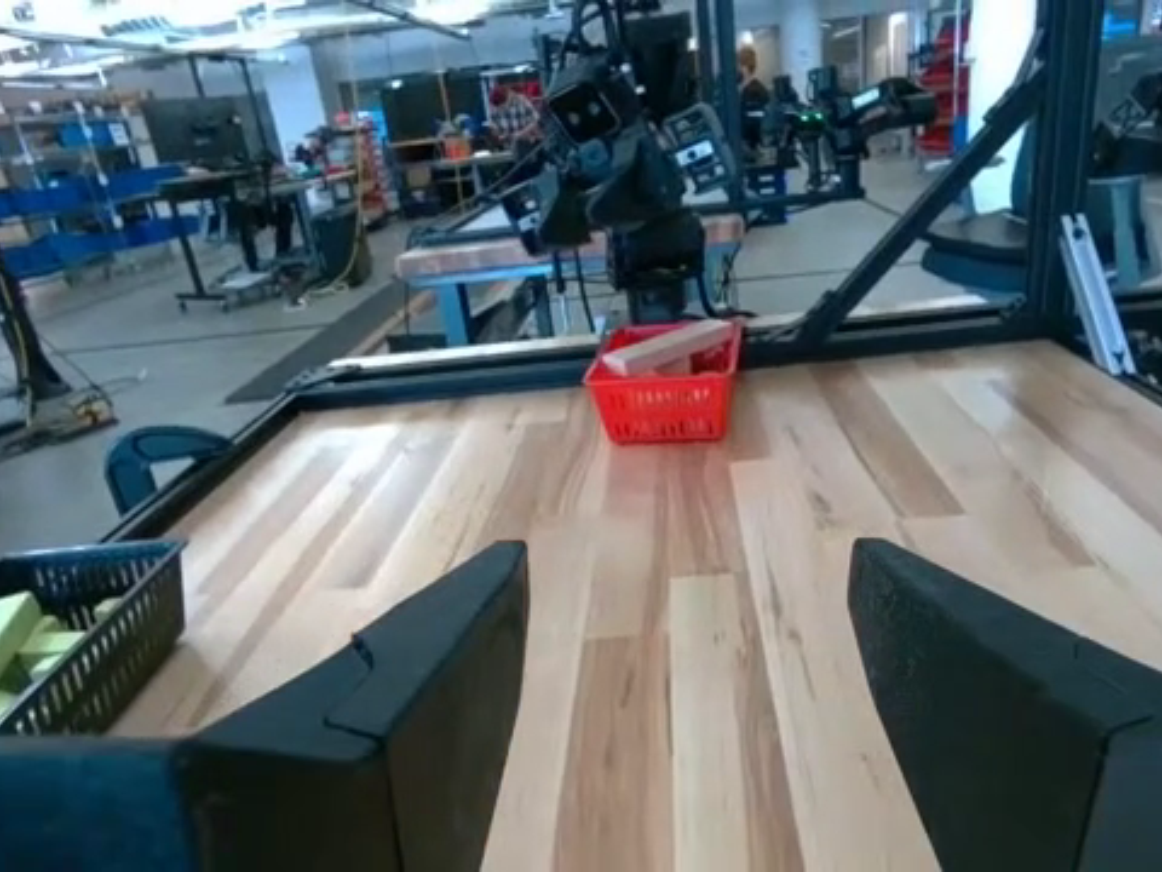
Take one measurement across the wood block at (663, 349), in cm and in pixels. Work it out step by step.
Real size ≈ 11.3 cm
Edges: (611, 368), (732, 326)
Apparent size = sqrt((732 - 611)^2 + (368 - 326)^2) = 128 px
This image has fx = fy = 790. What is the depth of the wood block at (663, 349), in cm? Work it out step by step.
Depth = focal length * real size / apparent size = 790 * 11.3 / 128 = 69.7 cm
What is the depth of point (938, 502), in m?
0.481
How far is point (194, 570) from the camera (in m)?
0.512
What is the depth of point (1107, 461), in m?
0.505
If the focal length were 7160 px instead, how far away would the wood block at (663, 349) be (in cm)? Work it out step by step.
Depth = focal length * real size / apparent size = 7160 * 11.3 / 128 = 632.1 cm
